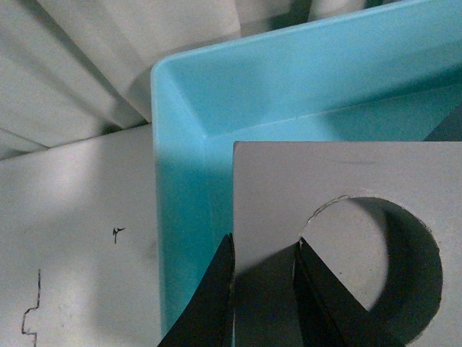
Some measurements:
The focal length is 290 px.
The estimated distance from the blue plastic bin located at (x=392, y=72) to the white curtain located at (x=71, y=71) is twenty-six centimetres.
